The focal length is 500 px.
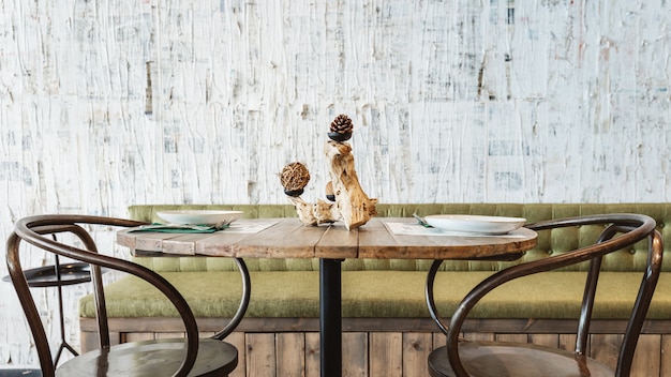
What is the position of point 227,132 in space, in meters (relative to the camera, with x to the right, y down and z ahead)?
(-0.55, -0.29, 2.57)

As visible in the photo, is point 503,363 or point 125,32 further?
point 125,32

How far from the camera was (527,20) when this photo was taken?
2.49 meters

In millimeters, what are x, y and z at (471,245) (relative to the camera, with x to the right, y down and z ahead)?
(267, 113, 988)

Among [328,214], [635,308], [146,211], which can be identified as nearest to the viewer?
[635,308]

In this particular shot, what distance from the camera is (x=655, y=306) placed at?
1853 millimetres

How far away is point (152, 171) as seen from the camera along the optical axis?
2584 mm

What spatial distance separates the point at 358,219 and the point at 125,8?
199 centimetres

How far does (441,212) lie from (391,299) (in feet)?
2.16

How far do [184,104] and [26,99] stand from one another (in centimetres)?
82

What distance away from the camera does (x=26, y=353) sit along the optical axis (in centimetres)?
262

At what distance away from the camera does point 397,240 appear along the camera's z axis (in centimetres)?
107

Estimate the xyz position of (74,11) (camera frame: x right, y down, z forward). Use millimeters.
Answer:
(-1331, -905, 2555)

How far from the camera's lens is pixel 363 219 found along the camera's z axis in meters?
1.26

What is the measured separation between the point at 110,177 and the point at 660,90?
280 cm

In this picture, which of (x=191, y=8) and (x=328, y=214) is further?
(x=191, y=8)

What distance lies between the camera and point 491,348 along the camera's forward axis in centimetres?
131

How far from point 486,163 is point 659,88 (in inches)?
36.1

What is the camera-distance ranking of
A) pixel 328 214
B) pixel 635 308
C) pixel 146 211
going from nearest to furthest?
pixel 635 308 < pixel 328 214 < pixel 146 211

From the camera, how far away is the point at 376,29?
99.1 inches

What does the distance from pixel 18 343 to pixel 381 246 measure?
250 cm

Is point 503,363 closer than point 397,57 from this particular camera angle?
Yes

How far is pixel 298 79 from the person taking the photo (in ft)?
8.36
